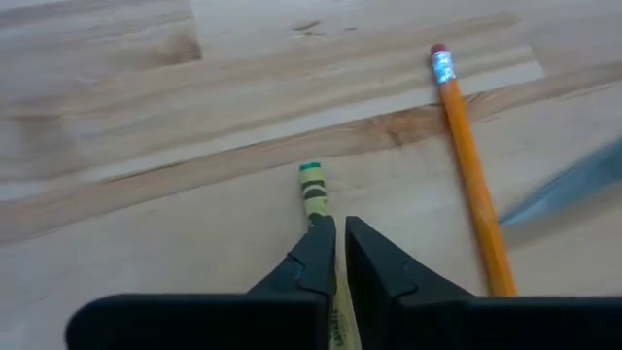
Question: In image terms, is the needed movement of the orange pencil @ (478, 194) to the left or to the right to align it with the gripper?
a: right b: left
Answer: b

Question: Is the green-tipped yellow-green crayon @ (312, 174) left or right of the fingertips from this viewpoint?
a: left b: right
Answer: a

